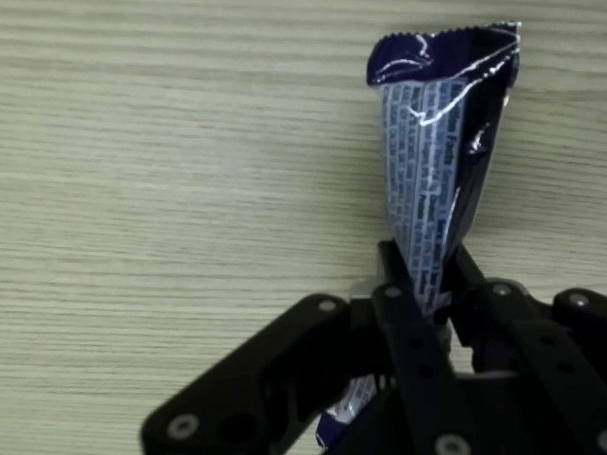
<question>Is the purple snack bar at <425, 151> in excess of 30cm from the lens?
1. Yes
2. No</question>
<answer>2.</answer>
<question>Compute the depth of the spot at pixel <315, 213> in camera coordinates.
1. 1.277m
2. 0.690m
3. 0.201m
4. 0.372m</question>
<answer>3.</answer>
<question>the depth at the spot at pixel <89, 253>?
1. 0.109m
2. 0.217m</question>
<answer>2.</answer>
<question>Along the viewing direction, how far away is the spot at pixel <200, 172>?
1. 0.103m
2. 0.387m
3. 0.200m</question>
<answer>3.</answer>
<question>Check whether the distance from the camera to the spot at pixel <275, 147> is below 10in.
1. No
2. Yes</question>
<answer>2.</answer>
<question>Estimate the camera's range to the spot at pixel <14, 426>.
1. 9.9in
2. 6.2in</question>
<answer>1.</answer>
